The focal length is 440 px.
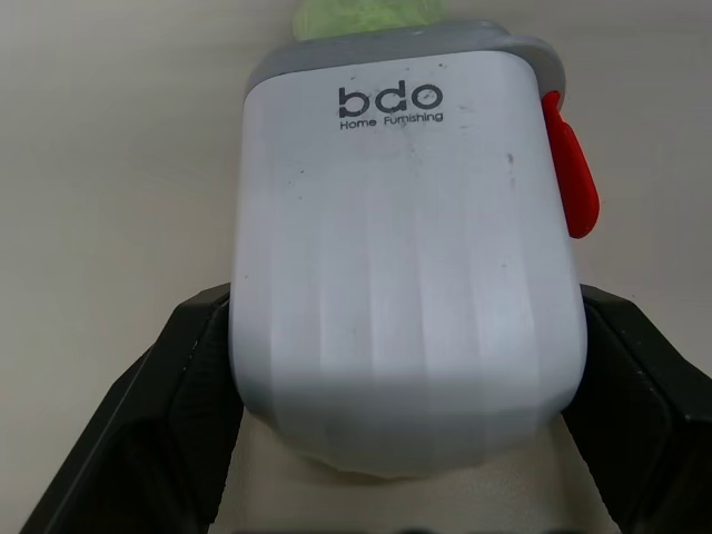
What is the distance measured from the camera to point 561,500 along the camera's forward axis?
0.08 meters

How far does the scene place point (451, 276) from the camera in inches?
2.69

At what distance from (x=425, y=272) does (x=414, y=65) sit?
0.04 meters

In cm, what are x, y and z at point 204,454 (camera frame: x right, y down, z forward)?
(-2.4, 2.9, 6.7)

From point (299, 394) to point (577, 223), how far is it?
0.218 ft

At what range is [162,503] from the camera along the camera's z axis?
0.204 ft

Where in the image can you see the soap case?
(405,255)

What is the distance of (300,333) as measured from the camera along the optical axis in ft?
0.22

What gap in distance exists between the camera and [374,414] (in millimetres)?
64

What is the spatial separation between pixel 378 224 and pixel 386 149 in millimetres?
15

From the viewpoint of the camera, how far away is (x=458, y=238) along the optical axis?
71 mm

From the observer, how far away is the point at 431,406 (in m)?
0.06

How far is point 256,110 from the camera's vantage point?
0.282ft

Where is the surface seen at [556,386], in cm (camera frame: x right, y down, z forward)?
(3.0, 1.8, 6.6)

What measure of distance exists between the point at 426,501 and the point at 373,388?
0.118ft
